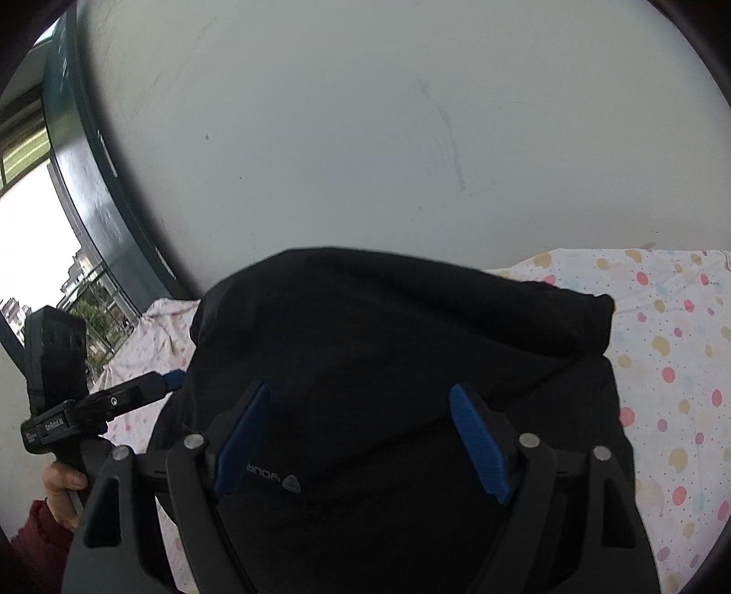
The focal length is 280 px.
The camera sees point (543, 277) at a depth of 33.6 cm.
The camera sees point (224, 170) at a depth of 51.9 cm.
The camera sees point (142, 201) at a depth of 67.9 cm.
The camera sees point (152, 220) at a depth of 72.9 cm.
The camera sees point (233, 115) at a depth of 42.1 cm.
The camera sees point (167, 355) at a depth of 59.2 cm.
